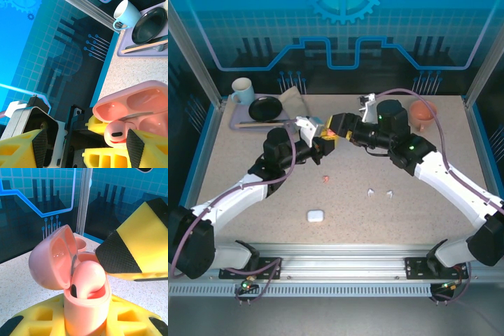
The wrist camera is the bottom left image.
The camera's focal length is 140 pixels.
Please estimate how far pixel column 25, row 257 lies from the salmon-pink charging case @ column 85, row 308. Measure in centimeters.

58.7 cm

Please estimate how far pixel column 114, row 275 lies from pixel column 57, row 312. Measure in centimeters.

3.5 cm

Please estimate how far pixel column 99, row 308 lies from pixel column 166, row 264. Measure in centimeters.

5.1 cm

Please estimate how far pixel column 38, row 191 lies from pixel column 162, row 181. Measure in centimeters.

50.7 cm

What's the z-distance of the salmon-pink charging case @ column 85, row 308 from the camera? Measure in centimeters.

5.0 cm

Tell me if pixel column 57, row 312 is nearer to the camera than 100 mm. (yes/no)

yes

